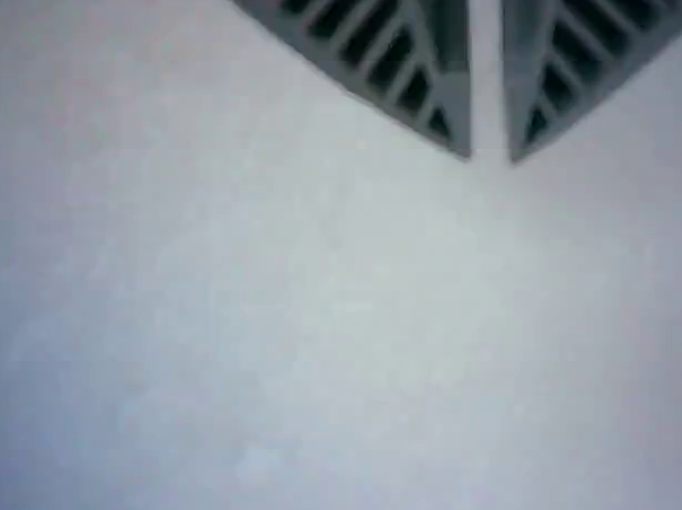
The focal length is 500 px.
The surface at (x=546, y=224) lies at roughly 6.6 inches from the camera.
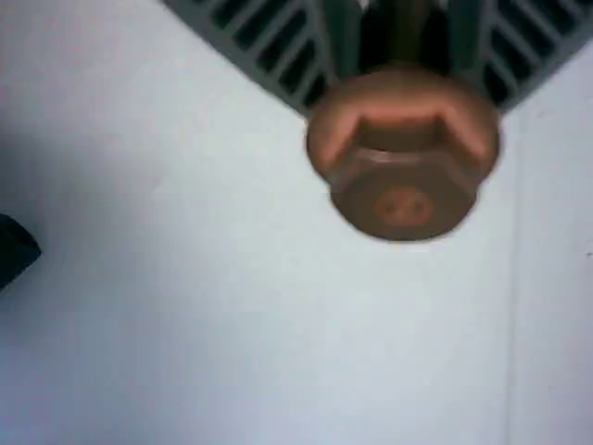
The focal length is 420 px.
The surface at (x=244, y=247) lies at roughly 11.3 inches from the camera.
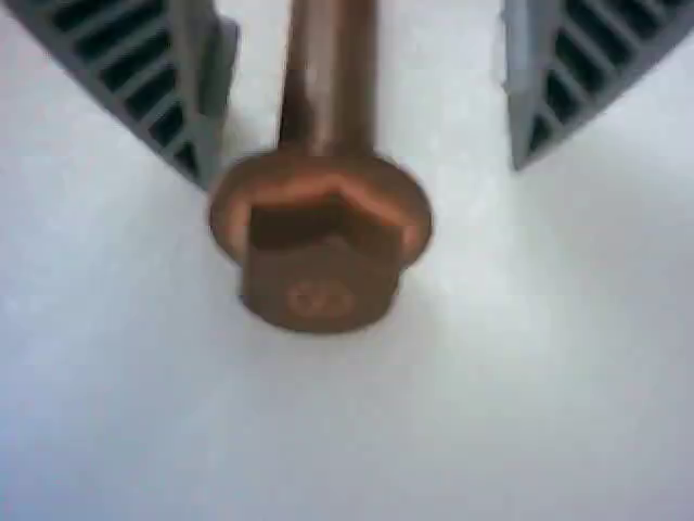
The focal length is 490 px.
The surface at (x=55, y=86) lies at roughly 4.1 inches from the camera.
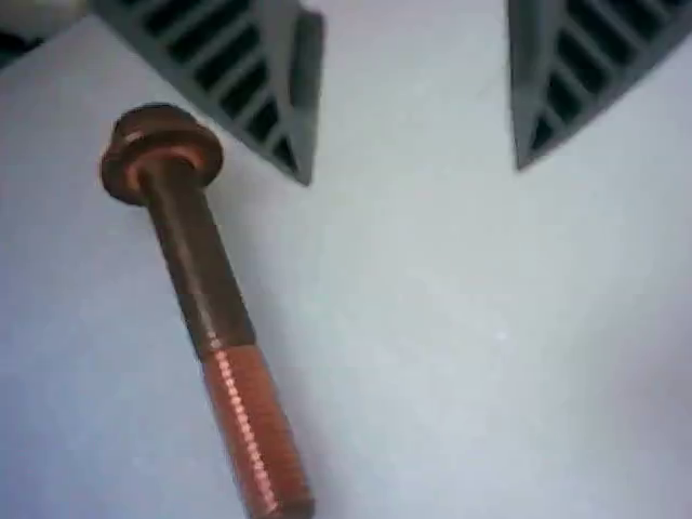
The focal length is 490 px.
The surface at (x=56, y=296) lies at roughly 7.9 inches from the camera.
